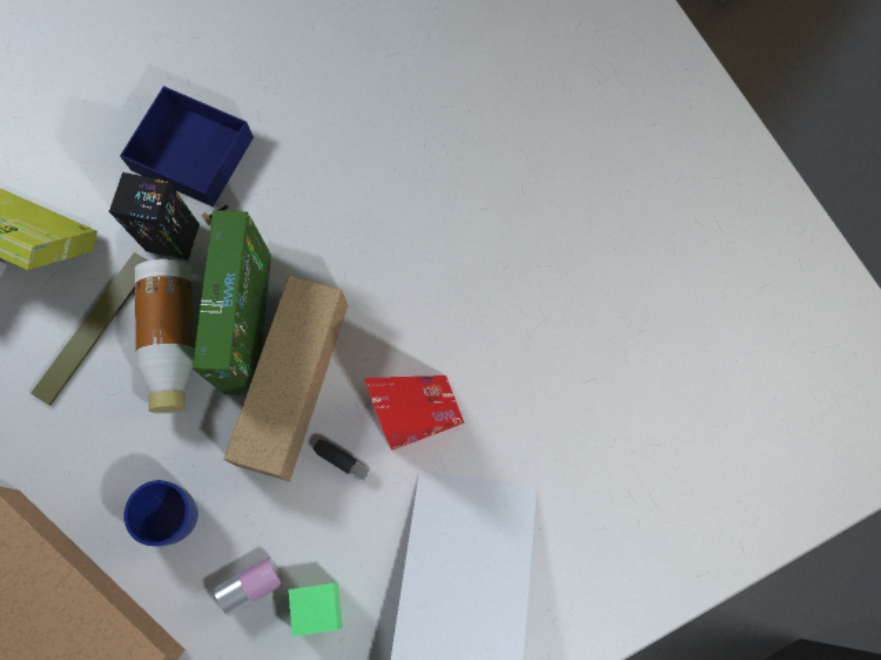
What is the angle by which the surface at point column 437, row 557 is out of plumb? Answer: 76 degrees
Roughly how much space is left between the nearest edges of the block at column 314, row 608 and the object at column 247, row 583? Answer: 9 millimeters
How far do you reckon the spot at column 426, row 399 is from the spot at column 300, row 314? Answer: 128 millimeters
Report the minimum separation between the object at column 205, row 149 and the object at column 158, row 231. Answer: 20 millimeters
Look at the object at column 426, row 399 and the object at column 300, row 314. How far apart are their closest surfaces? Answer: 49 millimeters
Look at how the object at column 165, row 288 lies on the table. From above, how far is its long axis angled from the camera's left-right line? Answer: 84 degrees
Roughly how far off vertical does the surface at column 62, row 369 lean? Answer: 89 degrees
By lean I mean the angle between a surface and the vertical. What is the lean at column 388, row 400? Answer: 35 degrees
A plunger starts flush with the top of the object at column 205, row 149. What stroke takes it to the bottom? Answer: 29 millimeters
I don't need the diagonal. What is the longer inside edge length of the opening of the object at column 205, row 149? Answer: 86 millimeters
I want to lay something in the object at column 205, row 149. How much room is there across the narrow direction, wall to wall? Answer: 77 millimeters
